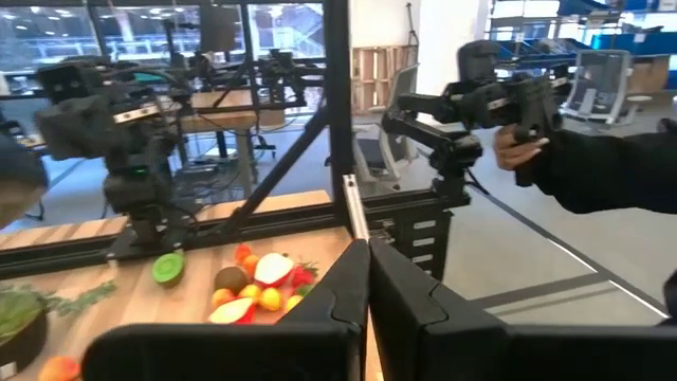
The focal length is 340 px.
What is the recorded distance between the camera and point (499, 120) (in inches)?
21.18

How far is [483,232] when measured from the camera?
2.143 metres

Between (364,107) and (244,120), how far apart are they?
2877mm

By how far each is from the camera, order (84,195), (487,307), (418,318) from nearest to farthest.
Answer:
(418,318) < (487,307) < (84,195)

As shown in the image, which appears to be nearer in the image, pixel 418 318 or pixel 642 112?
pixel 418 318

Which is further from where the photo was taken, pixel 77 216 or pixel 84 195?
pixel 84 195

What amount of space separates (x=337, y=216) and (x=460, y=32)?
3.754 m

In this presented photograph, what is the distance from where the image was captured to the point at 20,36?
3371mm

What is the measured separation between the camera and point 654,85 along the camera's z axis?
3.638 meters

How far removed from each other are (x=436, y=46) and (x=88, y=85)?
3.836 m

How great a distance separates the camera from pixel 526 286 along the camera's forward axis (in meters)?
1.672

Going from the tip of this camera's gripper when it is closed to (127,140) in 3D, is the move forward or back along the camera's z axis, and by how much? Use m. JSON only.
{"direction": "forward", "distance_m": 0.314}

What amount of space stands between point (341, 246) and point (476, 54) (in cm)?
39.5

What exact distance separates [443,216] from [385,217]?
12.7 cm

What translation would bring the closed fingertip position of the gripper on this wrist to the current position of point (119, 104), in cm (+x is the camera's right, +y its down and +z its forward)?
(-28.1, -12.8, 30.5)

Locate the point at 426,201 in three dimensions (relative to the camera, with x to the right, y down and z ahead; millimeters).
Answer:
(179, 16, 714)

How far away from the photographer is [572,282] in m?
1.682

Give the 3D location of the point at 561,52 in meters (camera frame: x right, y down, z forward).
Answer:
(2.395, -1.536, 3.681)

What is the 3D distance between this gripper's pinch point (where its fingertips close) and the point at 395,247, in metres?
0.625

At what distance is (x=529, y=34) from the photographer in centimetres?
379.3

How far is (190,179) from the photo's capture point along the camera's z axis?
103.28 inches

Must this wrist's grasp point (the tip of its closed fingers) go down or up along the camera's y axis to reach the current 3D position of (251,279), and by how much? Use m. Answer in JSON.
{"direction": "down", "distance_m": 0.111}

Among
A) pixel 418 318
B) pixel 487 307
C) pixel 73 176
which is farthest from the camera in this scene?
pixel 73 176

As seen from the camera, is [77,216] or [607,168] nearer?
[607,168]

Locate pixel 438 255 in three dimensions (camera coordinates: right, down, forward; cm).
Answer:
(21.4, 13.5, 74.8)

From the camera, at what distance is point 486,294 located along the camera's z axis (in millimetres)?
1630

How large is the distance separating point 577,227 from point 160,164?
240.5 centimetres
